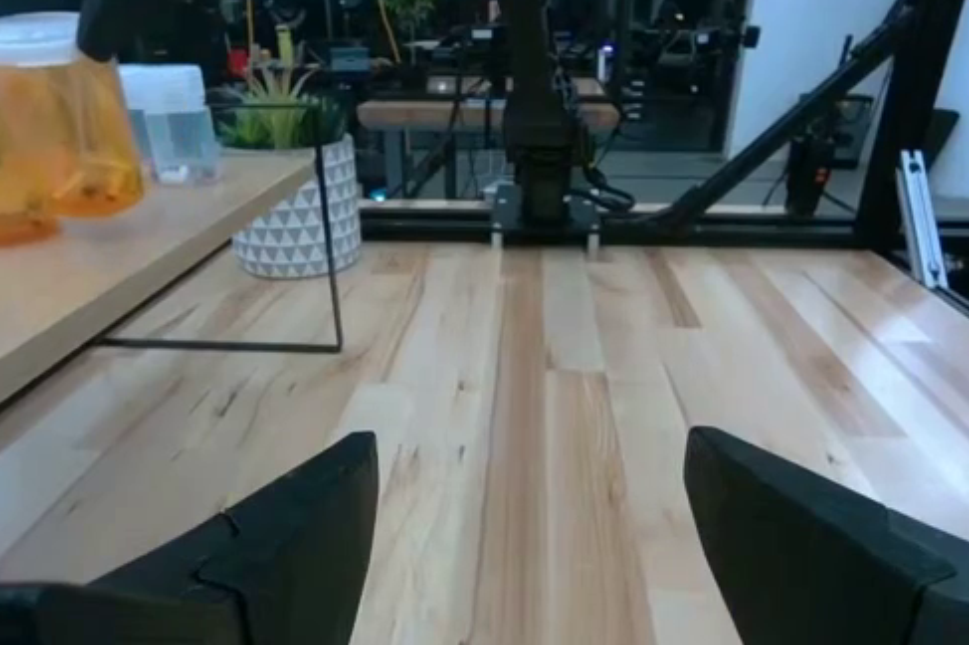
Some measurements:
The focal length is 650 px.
In the left-right direction, the white cap at (24, 40) is displaced from the claw by 17 centimetres to the left.
Measured from the camera, the white cap at (24, 40) is 22 centimetres away.
In the gripper's frame, the white cap at (24, 40) sits relative to its pointing line, up or down, at 8 centimetres up.
